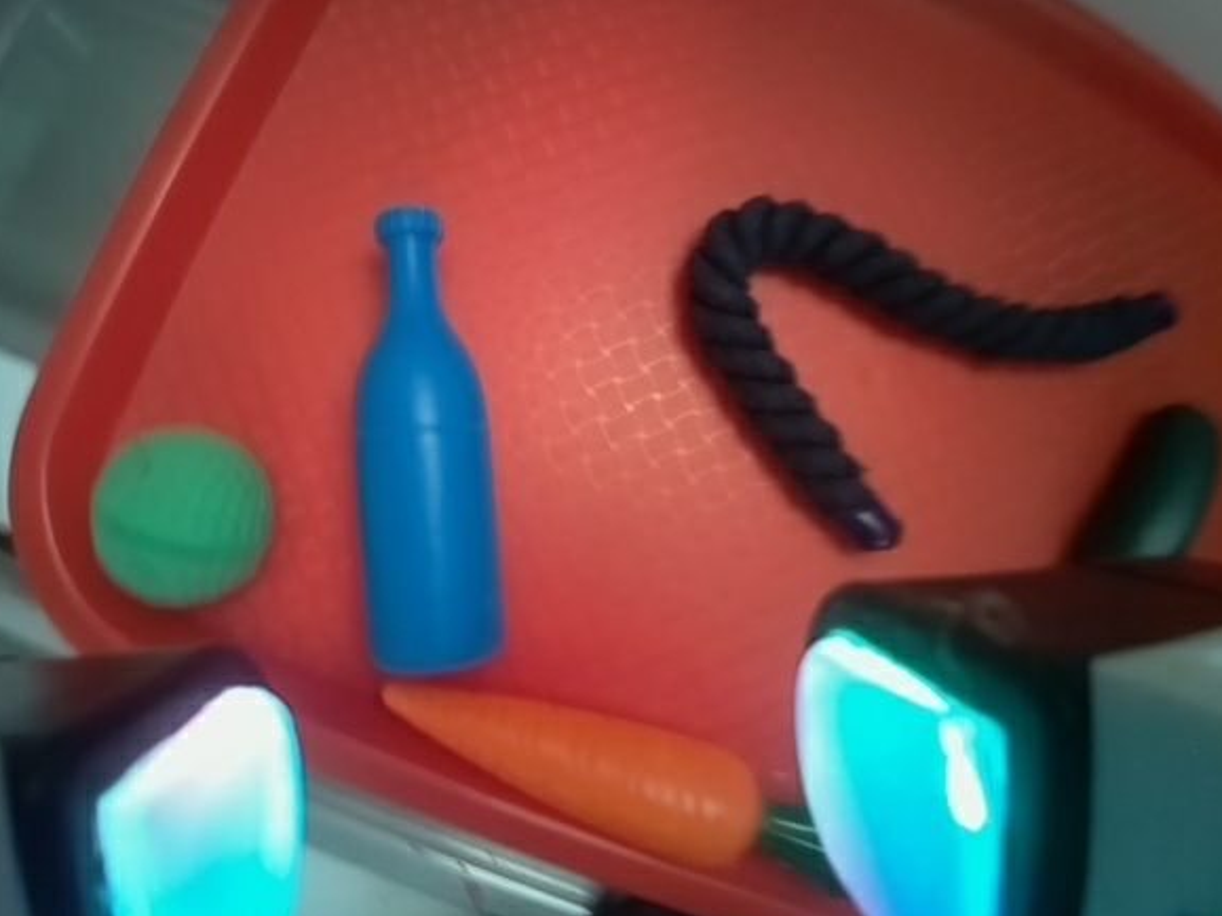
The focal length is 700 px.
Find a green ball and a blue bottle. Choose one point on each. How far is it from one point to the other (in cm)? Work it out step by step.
Green ball: pixel (182, 499), depth ~ 15.5 cm
Blue bottle: pixel (427, 486), depth ~ 15.7 cm
Difference in the image plane ~ 5.5 cm
Depth difference = 15.7 - 15.5 = 0.2 cm
Straight-line distance = sqrt(difference in the image plane**2 + depth difference**2) = sqrt(5.5**2 + 0.2**2) = 5.5 cm
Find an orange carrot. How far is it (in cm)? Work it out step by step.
Location: (661, 792)
Edge pixels: (387, 706), (760, 824)
Span in the image = sqrt((760 - 387)**2 + (824 - 706)**2) = 391 px
Physical span ~ 9.2 cm
Distance from the camera = focal length * physical span / span in the image = 700 * 9.2 / 391 = 16.5 cm
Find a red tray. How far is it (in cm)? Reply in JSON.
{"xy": [581, 91], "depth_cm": 19.0}
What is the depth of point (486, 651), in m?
0.16
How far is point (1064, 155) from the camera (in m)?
0.20
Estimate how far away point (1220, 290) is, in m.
0.20
